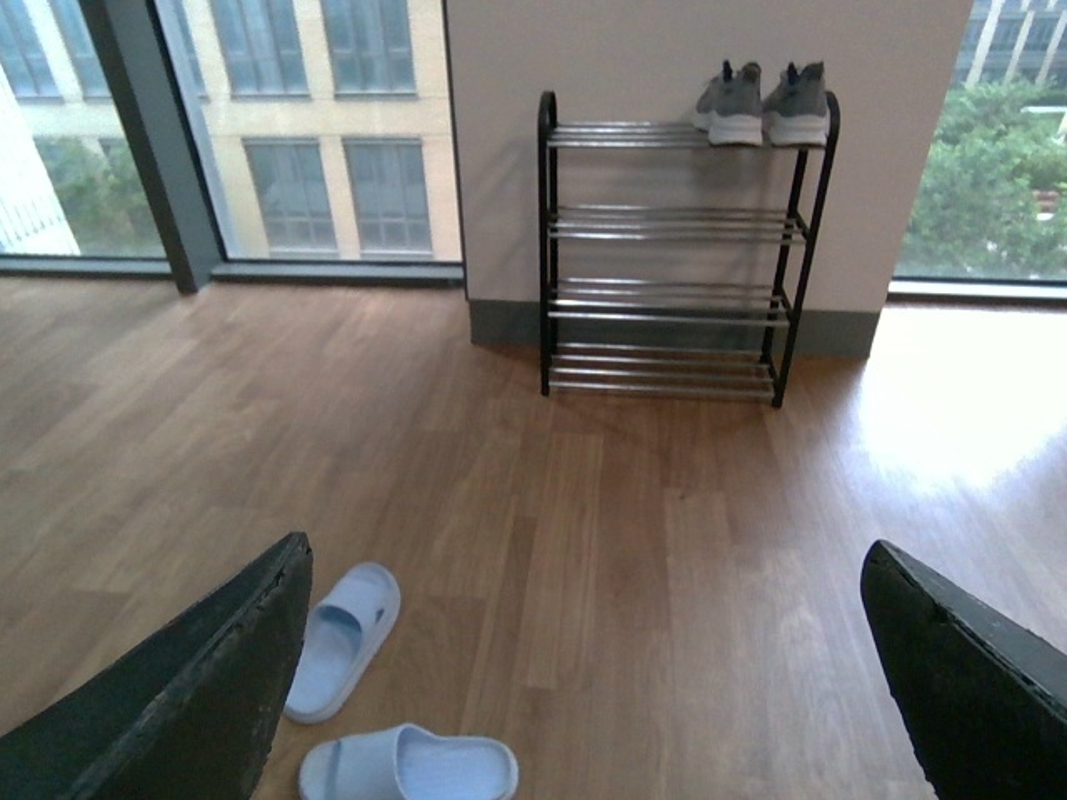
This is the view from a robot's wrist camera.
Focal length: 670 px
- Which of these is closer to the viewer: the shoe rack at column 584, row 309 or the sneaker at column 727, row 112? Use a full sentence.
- Comparing the shoe rack at column 584, row 309 with the sneaker at column 727, row 112, the nearer to the camera is the sneaker.
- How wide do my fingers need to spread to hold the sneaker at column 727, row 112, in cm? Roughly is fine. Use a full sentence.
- A gripper closing on the sneaker at column 727, row 112 needs an opening of about 11 cm.
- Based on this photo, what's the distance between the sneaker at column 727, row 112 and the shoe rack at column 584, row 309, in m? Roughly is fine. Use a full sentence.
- Measured point to point, the sneaker at column 727, row 112 and the shoe rack at column 584, row 309 are 0.48 m apart.
